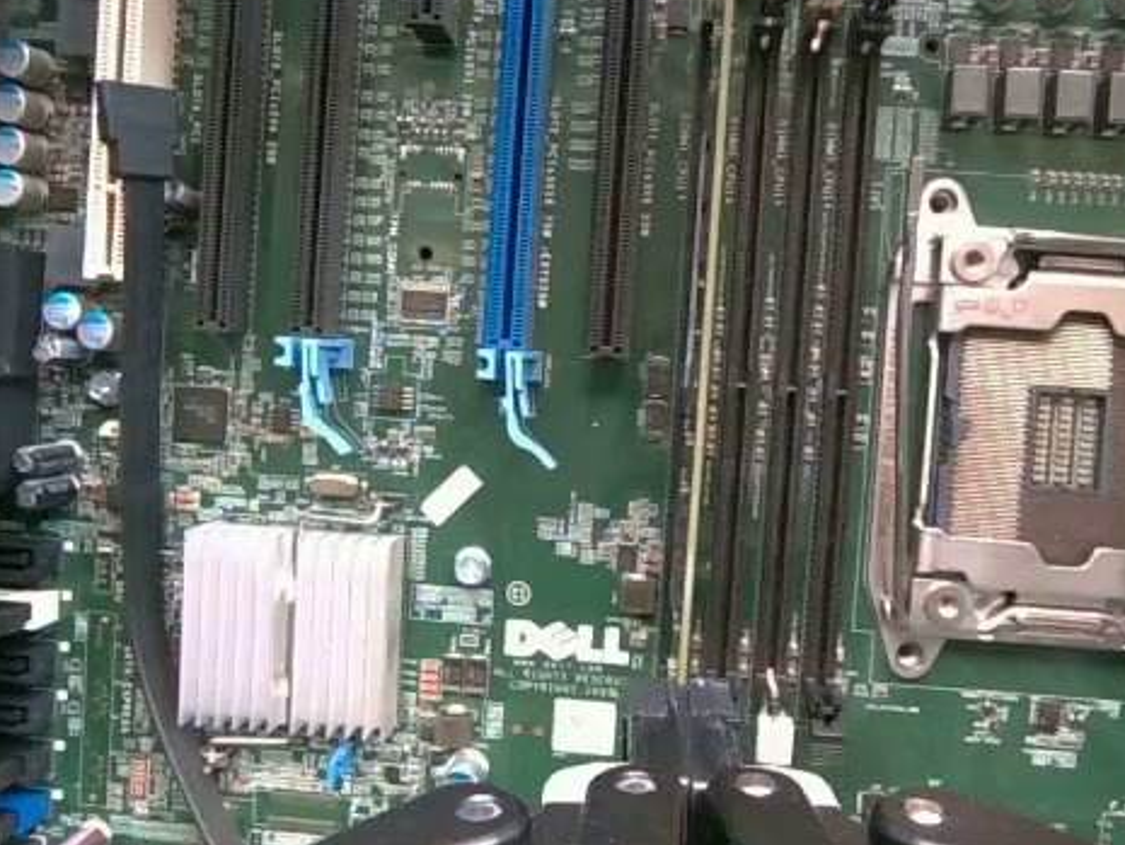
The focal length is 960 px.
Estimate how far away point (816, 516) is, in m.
0.198
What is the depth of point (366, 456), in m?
0.205
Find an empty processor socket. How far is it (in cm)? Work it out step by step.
Pixel: (1068, 439)
Endpoints: (1055, 644), (1084, 235)
Size in pixels = √((1084 − 1055)² + (644 − 235)²) = 410 px
Physical size ≈ 8.3 cm
Distance from the camera = focal length × physical size ÷ size in pixels = 960 × 8.3 ÷ 410 = 19.4 cm
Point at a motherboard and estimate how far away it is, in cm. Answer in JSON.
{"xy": [560, 531], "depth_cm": 20.3}
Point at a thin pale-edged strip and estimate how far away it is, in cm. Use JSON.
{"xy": [697, 291], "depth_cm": 19.8}
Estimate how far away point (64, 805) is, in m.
0.211
